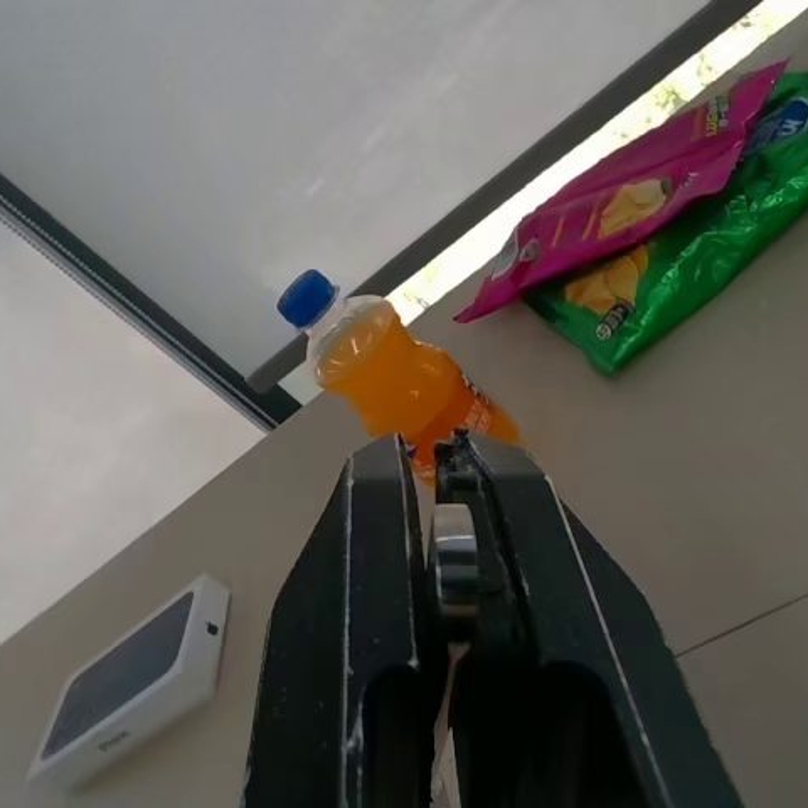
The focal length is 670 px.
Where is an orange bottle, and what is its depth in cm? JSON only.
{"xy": [406, 386], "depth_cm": 34.3}
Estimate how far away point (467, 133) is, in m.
0.657
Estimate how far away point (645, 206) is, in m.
0.377
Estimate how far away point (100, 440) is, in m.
0.901
